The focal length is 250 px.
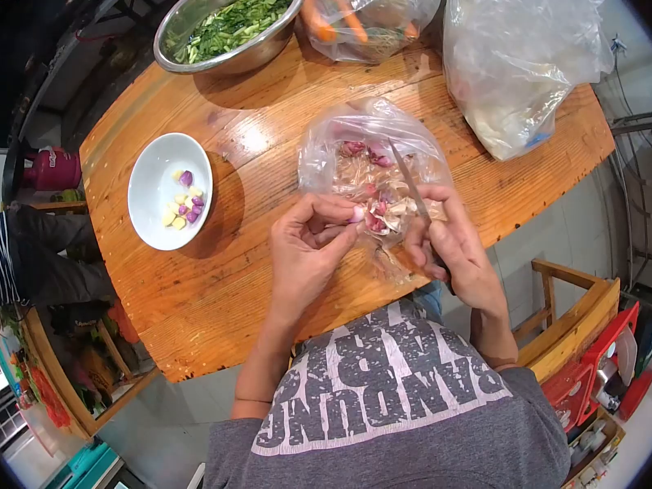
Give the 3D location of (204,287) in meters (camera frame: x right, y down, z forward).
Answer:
(-0.183, 0.065, 0.343)

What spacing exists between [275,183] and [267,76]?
0.541ft

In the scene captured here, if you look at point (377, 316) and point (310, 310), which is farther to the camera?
point (310, 310)

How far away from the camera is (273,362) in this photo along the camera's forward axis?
0.891 feet

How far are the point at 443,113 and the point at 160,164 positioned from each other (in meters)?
0.407

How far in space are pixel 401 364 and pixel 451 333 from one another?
0.069 m

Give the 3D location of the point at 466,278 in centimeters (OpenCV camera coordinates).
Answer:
(11.7, 2.8, 18.5)

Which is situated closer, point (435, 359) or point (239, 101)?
point (435, 359)

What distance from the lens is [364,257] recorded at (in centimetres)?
32.3

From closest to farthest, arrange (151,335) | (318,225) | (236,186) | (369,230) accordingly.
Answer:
(318,225), (369,230), (236,186), (151,335)

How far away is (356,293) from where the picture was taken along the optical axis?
0.331 metres

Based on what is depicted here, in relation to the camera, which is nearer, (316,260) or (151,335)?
(316,260)

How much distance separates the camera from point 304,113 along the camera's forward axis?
30.4cm

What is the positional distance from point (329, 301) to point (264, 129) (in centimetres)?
25.3

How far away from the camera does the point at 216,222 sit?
0.331m

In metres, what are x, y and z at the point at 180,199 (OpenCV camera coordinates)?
(-0.206, -0.065, 0.307)

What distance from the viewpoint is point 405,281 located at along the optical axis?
1.059 feet

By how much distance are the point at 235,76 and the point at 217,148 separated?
0.384ft

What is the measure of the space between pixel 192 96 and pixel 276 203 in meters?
0.234

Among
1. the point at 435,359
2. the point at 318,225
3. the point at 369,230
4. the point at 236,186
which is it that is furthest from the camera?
the point at 236,186

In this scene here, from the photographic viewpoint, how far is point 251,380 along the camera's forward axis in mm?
288

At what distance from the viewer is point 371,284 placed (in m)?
0.327

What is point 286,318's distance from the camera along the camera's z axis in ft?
0.776
